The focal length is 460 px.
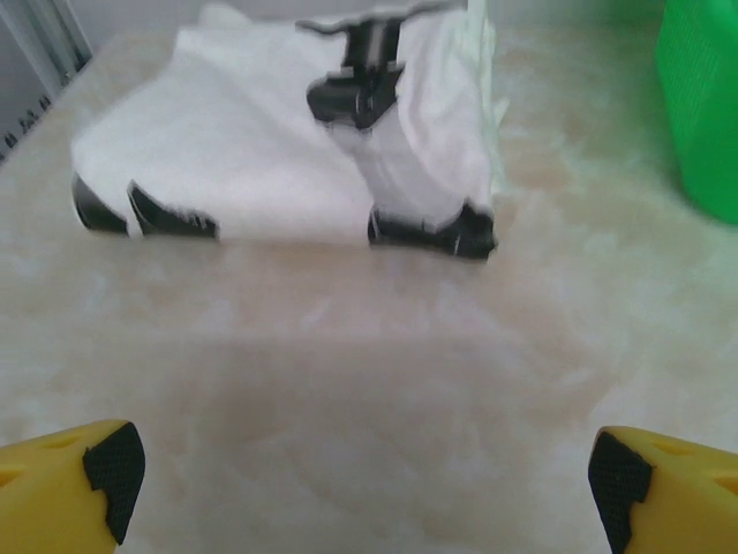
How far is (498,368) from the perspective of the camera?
19.4 cm

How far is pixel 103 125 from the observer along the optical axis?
0.237 m

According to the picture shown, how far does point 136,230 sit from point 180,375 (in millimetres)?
86

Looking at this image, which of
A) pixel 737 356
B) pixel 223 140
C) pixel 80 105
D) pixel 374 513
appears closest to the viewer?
pixel 374 513

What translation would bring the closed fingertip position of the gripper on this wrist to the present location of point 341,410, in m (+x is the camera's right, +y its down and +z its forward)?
(-0.009, 0.019, 0.092)

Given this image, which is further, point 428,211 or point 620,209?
point 620,209

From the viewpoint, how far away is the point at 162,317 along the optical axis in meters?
0.218

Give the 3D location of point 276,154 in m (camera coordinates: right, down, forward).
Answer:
(-0.045, -0.068, 0.242)

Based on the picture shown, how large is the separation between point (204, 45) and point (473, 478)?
32.5 cm

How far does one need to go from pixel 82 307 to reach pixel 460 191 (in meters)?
0.199

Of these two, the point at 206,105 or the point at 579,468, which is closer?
the point at 579,468

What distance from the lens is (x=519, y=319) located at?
209 mm

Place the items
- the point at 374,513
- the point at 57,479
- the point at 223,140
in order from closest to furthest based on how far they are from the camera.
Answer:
the point at 57,479
the point at 374,513
the point at 223,140

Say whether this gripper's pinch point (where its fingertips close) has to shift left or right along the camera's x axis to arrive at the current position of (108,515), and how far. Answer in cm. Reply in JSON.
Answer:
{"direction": "left", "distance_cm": 4.8}

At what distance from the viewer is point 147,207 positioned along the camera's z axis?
226 millimetres

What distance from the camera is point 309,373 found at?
0.197m

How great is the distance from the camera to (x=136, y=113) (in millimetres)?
247

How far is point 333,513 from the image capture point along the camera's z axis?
0.533 feet

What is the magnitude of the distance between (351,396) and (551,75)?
293 millimetres

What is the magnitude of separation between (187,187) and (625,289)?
0.219m

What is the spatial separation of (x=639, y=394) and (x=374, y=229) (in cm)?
13.3

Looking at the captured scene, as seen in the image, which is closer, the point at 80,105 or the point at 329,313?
the point at 329,313

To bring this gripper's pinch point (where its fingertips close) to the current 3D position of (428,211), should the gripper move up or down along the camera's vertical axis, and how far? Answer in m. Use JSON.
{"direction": "up", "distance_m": 0.068}

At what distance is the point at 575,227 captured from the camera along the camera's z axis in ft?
0.798

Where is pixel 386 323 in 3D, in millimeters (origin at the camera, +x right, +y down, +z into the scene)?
(12, 20, 211)

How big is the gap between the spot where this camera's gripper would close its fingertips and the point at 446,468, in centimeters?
9.0

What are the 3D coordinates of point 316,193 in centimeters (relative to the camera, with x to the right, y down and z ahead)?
(-2.2, -4.3, 22.4)
